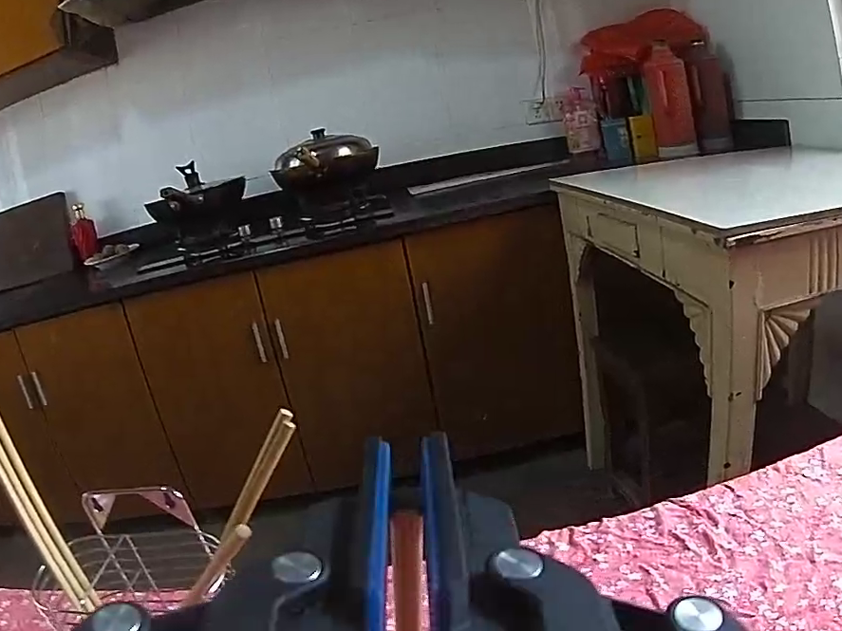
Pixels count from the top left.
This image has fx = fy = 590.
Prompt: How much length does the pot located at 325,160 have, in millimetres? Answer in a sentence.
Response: Measured end to end, the pot located at 325,160 is approximately 301 millimetres.

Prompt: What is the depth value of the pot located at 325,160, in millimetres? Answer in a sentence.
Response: The range from the camera to the pot located at 325,160 is 1572 millimetres.

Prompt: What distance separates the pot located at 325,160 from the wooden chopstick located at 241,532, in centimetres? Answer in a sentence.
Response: In the real scene, the pot located at 325,160 and the wooden chopstick located at 241,532 are separated by 138.7 centimetres, point to point.

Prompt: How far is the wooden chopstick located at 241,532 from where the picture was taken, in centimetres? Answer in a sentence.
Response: The z-distance from the camera to the wooden chopstick located at 241,532 is 30.1 centimetres.

